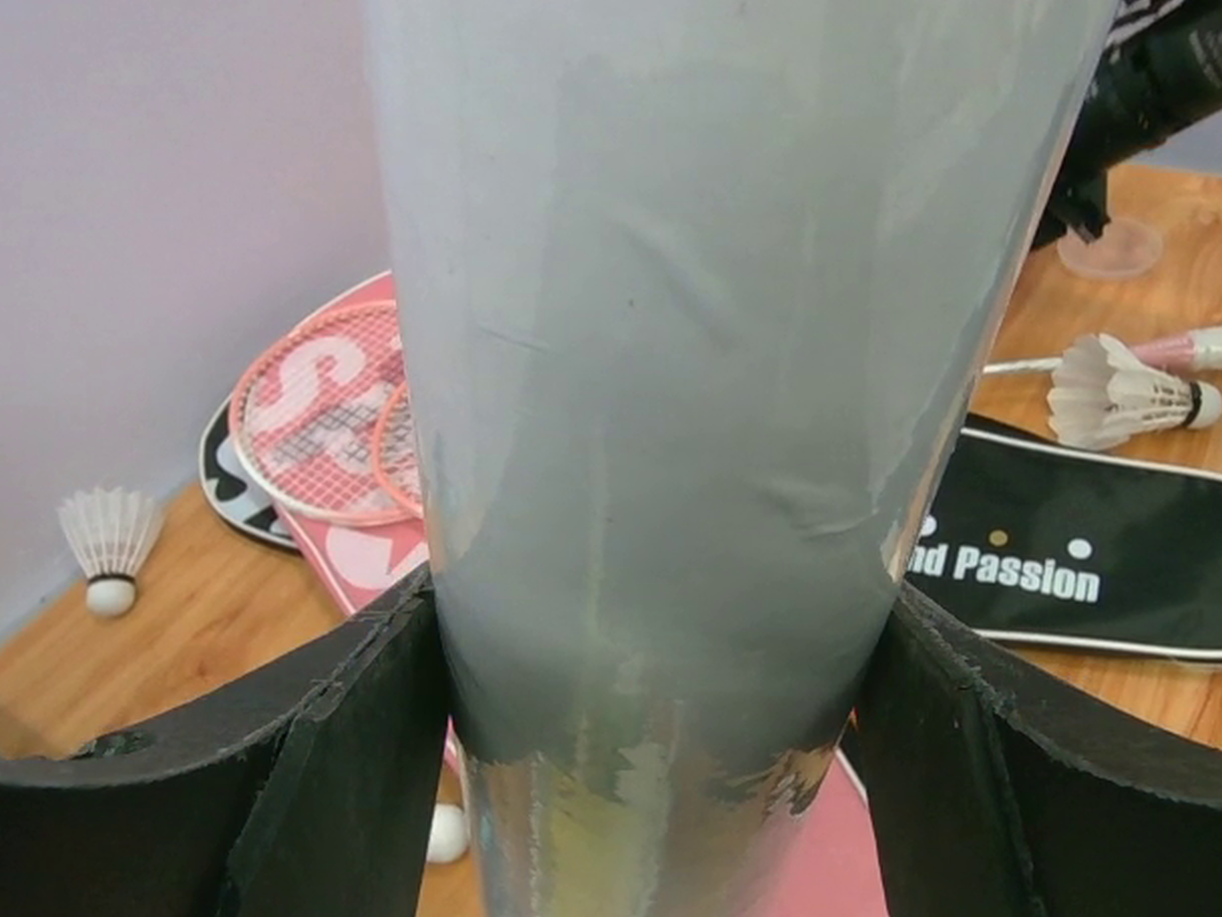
On a slide of this picture viewed from its printed side, which way from the tube located at (x=716, y=177) is the pink racket located at (x=320, y=421), right or left?
left
In the picture, if the pink racket located at (x=320, y=421) slid a little to the left, would the sideways gap between the pink racket located at (x=320, y=421) and the tube located at (x=716, y=177) widen?
yes
Is a left pan the correct fix for the feather shuttlecock located at (x=113, y=519) being off-centre?
yes
